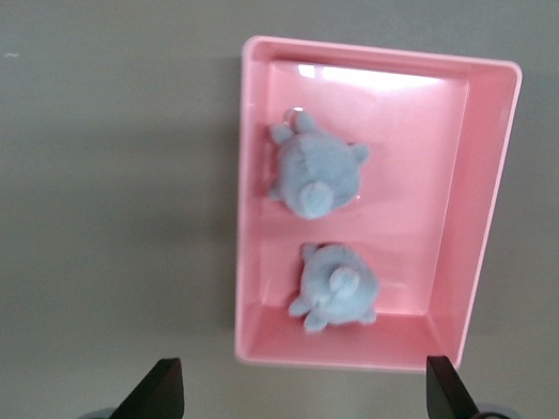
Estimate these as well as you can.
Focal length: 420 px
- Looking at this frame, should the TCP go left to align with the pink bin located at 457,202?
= no
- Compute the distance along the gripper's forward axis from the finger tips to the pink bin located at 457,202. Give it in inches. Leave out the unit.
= 12.2
